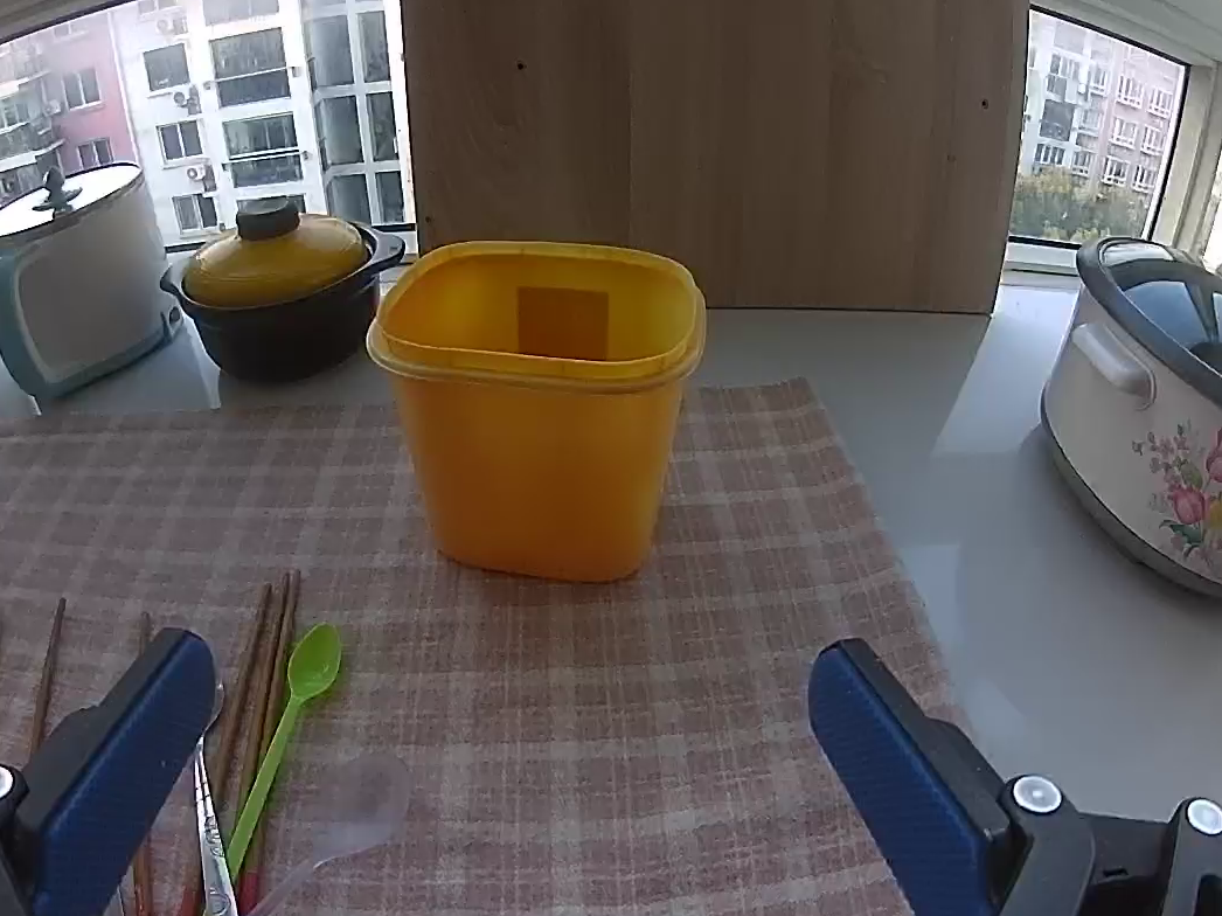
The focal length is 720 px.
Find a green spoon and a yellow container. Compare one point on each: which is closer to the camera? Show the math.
Green spoon: at (314, 660), depth ≈ 32.5 cm
Yellow container: at (535, 365), depth ≈ 27.7 cm
Compare the depths: 27.7 < 32.5
Closer: yellow container
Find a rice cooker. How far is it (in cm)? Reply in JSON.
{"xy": [75, 254], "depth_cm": 48.8}
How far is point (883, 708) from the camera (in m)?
0.082
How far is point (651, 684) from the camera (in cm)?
31.7
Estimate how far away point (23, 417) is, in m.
0.518
